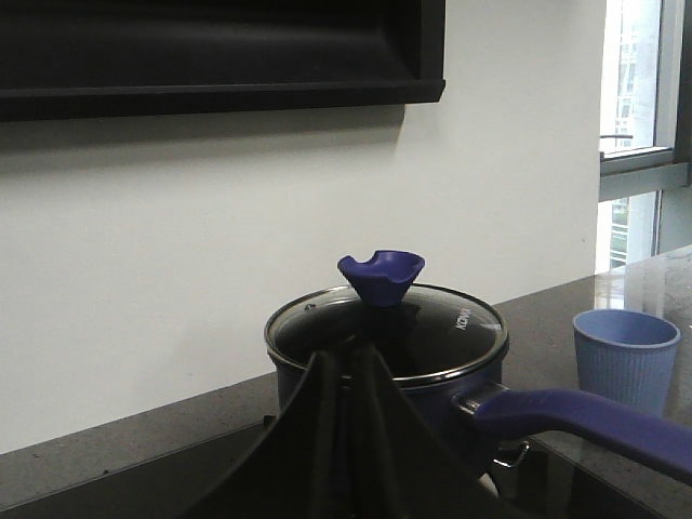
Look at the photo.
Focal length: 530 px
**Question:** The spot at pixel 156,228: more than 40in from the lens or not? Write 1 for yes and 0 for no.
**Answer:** 0

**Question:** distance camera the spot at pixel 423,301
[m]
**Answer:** About 0.404m.

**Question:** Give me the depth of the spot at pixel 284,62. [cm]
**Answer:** About 54.0cm.

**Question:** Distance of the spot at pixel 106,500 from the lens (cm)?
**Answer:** About 44.5cm.

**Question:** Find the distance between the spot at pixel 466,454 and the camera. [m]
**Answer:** About 0.326m.

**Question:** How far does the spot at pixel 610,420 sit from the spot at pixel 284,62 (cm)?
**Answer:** About 43.4cm.

